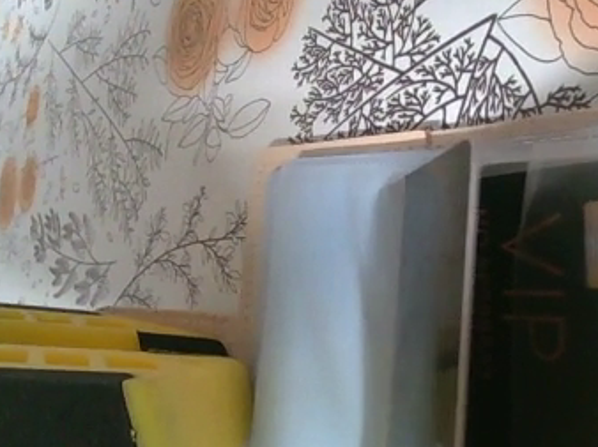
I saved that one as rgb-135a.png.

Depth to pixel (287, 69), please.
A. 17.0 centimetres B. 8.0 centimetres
A. 17.0 centimetres

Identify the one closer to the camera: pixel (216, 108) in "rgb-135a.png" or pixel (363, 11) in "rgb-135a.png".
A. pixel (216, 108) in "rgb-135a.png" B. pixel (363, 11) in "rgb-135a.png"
B. pixel (363, 11) in "rgb-135a.png"

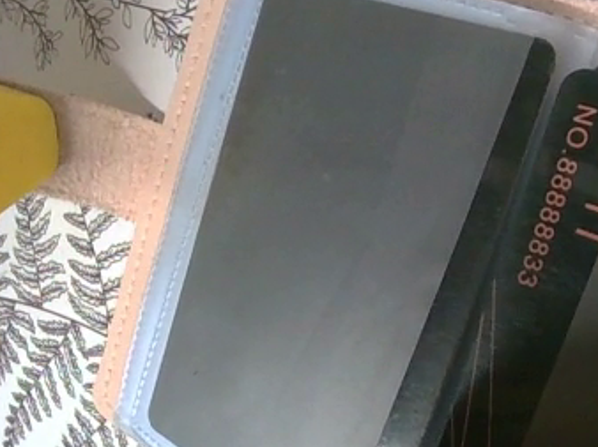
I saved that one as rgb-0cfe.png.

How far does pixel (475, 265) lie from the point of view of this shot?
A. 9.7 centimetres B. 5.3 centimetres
A. 9.7 centimetres

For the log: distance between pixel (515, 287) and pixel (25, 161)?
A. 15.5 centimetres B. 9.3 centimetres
B. 9.3 centimetres

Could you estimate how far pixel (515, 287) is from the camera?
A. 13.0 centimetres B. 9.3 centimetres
B. 9.3 centimetres

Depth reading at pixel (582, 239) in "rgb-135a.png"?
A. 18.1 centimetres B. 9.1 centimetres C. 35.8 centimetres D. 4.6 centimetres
B. 9.1 centimetres

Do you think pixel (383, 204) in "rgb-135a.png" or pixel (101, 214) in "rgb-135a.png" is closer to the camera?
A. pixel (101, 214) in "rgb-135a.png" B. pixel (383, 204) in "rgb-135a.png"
B. pixel (383, 204) in "rgb-135a.png"

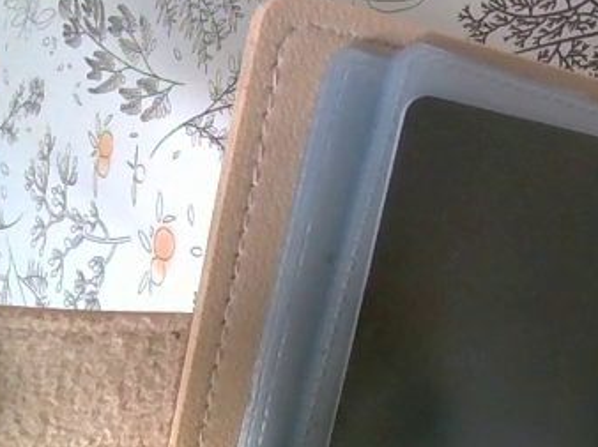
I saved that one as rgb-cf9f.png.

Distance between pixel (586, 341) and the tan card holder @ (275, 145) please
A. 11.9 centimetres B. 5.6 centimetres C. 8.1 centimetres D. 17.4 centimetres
B. 5.6 centimetres

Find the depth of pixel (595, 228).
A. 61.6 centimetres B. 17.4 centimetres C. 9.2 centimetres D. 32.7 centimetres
C. 9.2 centimetres

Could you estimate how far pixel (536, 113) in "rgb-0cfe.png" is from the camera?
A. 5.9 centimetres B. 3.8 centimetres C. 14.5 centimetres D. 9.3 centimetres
D. 9.3 centimetres

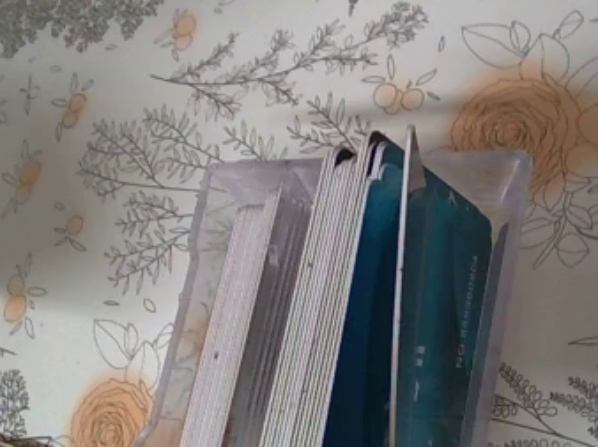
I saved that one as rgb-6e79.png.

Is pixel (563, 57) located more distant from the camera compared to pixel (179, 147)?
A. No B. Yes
A. No

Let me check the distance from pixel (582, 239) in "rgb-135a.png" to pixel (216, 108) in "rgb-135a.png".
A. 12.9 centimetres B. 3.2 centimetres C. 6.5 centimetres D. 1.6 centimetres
A. 12.9 centimetres

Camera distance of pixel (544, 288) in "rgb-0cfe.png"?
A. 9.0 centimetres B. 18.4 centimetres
A. 9.0 centimetres

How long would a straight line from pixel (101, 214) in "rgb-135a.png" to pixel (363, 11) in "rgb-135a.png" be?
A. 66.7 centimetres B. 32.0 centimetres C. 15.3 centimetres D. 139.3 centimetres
C. 15.3 centimetres

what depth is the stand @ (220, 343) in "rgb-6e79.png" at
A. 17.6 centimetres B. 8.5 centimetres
A. 17.6 centimetres

